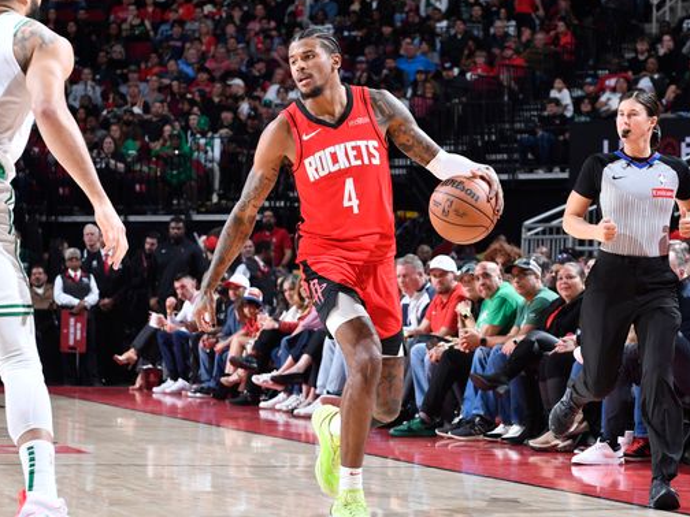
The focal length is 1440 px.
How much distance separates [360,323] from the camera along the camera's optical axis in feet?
17.8

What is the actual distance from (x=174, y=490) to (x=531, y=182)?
36.4 feet

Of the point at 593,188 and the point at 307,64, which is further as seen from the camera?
the point at 593,188

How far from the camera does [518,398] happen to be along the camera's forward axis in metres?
9.36

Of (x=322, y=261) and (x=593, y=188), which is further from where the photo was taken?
(x=593, y=188)

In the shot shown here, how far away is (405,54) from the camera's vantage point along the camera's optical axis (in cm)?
1976

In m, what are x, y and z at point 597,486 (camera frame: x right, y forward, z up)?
(1.22, 7.03, -1.10)

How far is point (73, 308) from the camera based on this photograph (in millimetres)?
15569

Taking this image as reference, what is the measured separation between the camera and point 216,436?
946 centimetres

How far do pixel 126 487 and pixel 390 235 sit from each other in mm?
1817

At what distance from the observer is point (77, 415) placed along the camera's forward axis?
11072 millimetres

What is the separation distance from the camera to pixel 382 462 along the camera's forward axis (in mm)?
7921

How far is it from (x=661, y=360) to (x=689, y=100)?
10.9 meters

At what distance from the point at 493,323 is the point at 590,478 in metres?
2.33

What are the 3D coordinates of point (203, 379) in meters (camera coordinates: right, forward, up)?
(-1.37, 13.89, -1.17)

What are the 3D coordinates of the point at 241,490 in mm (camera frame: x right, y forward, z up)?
(-467, 6505, -1048)

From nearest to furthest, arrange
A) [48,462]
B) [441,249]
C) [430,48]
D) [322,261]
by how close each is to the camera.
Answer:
[48,462] < [322,261] < [441,249] < [430,48]

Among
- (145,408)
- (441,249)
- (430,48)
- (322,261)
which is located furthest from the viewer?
(430,48)

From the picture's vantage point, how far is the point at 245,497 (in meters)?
6.26

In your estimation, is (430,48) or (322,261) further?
(430,48)

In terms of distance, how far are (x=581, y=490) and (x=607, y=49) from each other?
13.2 m

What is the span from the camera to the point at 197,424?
10.5 m

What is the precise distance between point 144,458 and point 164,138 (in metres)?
10.6
